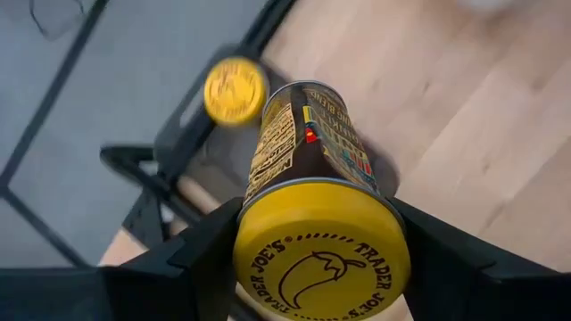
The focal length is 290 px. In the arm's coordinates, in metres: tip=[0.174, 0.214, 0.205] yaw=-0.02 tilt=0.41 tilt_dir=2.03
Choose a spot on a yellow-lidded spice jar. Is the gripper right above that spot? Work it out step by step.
Yellow-lidded spice jar: at (307, 152)
Spot straight below the gripper: (314, 214)
Gap right in the image ≈ 0.001 m
Gap up in the image ≈ 0.022 m
Image right, in the arm's axes = (cos(yaw), sin(yaw)) = (cos(-0.02), sin(-0.02)) = (1.000, -0.020)
Image up, in the arm's axes = (-sin(yaw), cos(yaw)) = (0.020, 1.000)
Move = gap right × image right + gap up × image up = 0.001 × (1.000, -0.020) + 0.022 × (0.020, 1.000) = (0.001, 0.022) m
New position = tip + move = (0.174, 0.214) + (0.001, 0.022) = (0.175, 0.236) m
Distance to move = √(0.001² + 0.022²) = 0.022 m
Lined up (within 0.02 m)? 0.022 ≥ 0.02, so no
